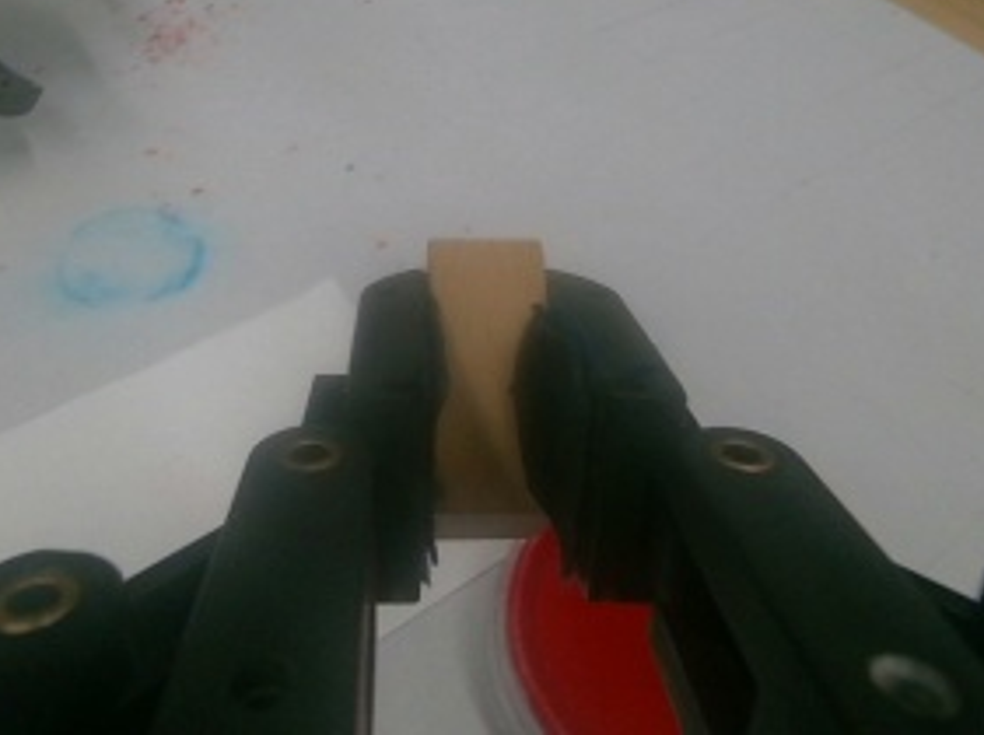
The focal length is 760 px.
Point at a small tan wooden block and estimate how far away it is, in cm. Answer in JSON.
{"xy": [488, 274], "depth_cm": 10.2}
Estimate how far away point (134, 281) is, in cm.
25.3
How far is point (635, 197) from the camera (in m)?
0.289
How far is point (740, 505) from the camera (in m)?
0.065
